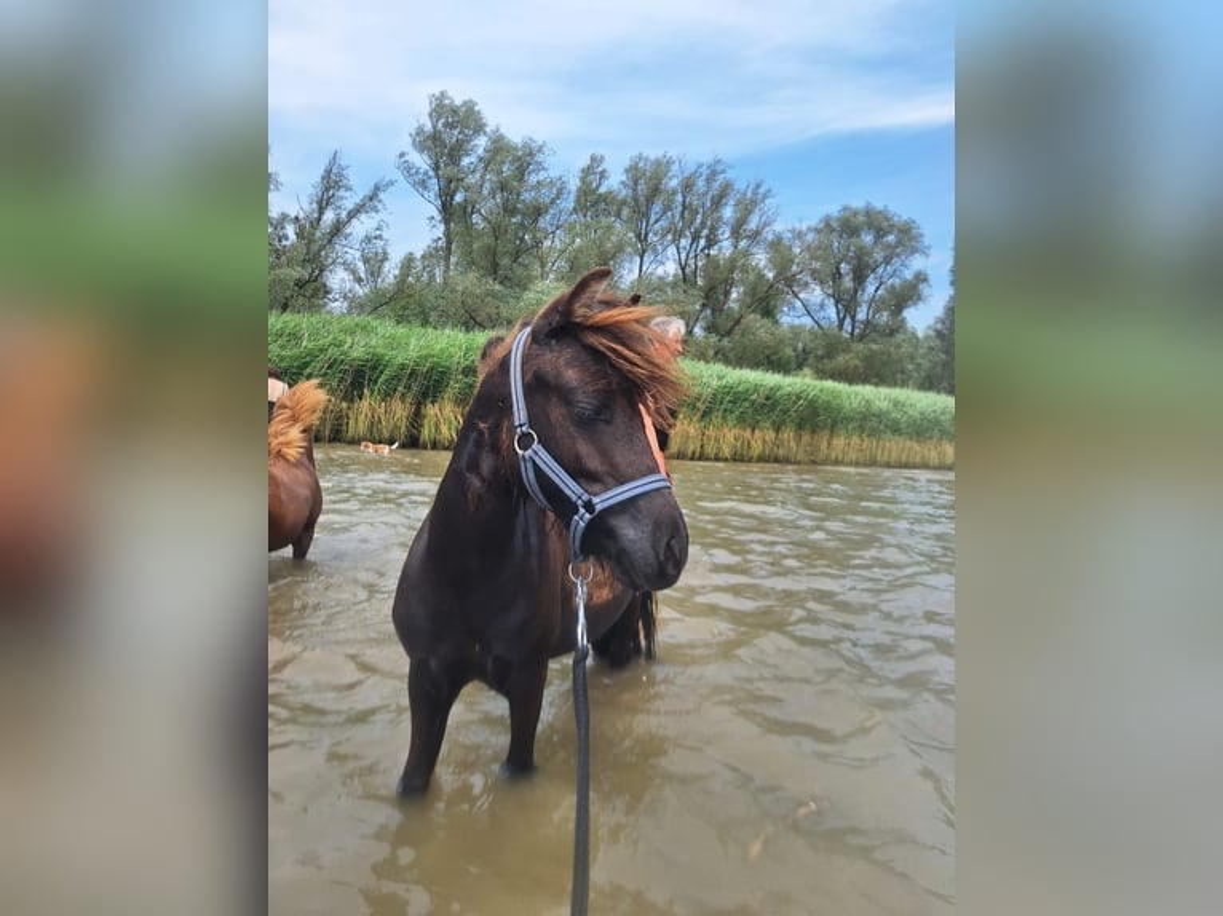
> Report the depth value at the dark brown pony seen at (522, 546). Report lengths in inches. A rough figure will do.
That's 59 in.
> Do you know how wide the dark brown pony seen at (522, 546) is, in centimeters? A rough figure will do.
Best guess: 47 cm.
